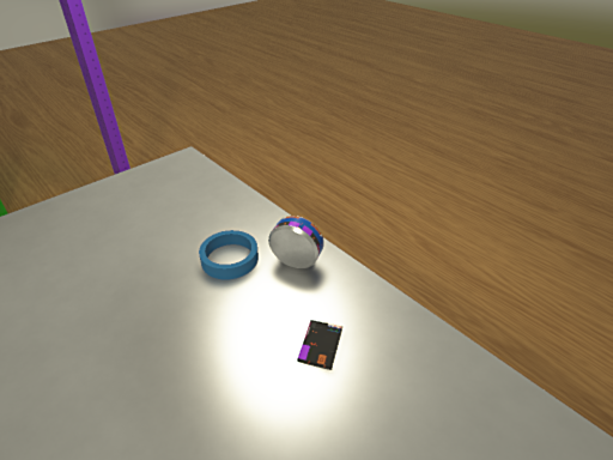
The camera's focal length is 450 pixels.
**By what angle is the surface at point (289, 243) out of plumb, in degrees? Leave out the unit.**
0

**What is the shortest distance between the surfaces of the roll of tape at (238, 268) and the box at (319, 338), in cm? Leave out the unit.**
14.2

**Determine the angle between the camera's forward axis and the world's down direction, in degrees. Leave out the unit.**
51

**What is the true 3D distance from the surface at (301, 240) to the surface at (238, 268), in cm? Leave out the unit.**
11.0

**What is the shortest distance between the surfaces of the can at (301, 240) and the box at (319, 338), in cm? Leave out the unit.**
10.0

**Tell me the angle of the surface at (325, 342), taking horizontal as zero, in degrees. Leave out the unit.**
0

